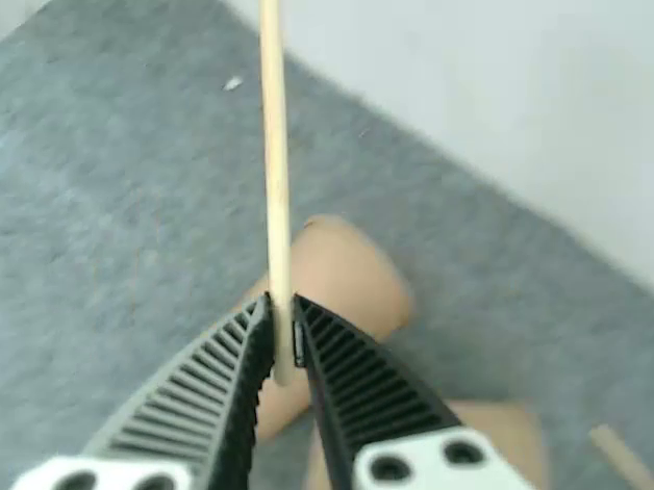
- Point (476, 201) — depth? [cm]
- Somewhere near 31.1 cm.
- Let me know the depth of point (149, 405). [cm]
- 8.9 cm from the camera.
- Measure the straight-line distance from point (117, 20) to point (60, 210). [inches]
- Somewhere around 5.4 in.
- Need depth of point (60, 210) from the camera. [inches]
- Depth: 9.8 in.
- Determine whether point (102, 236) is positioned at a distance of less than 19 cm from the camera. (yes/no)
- No.
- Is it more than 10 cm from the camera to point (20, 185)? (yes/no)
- Yes.
